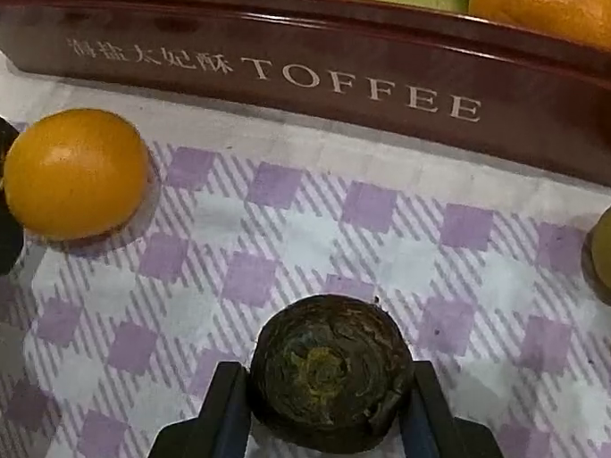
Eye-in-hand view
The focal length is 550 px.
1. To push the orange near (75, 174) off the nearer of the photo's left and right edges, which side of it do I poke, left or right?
right
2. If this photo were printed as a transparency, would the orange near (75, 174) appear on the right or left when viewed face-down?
right
